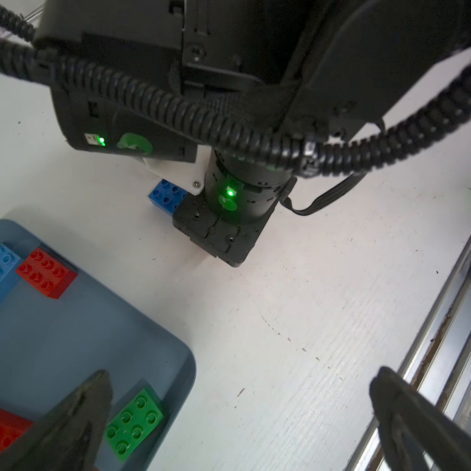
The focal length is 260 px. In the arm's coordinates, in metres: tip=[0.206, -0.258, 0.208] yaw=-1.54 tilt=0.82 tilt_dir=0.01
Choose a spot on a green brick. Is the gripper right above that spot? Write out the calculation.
Green brick: at (139, 417)
Spot straight below the gripper: (240, 351)
Offset right in the picture ≈ -0.094 m
Offset up in the picture ≈ -0.051 m
Picture right, in the arm's axes = (cos(yaw), sin(yaw)) = (cos(-1.54), sin(-1.54)) = (0.031, -1.000)
Picture up, in the arm's axes = (-sin(yaw), cos(yaw)) = (1.000, 0.031)
Move = offset right · picture right + offset up · picture up = -0.094 · (0.031, -1.000) + (-0.051) · (1.000, 0.031) = (-0.054, 0.092) m
New position = tip + move = (0.206, -0.258) + (-0.054, 0.092) = (0.152, -0.166) m
Distance to move = √((-0.054)² + 0.092²) = 0.107 m
Lined up (within 0.02 m)? 0.107 ≥ 0.02, so no
